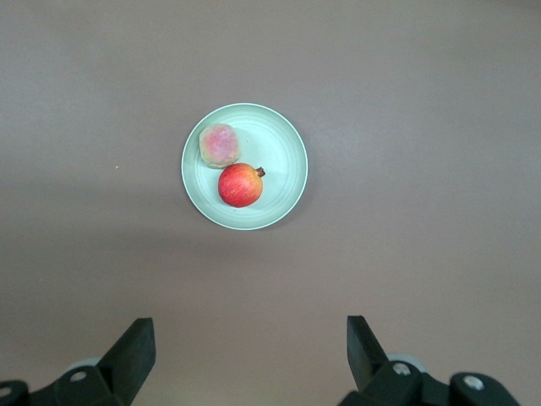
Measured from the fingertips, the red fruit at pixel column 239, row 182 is 40.2 centimetres away.
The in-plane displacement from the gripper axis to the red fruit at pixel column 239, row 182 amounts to 4.1 centimetres left and 5.1 centimetres up.
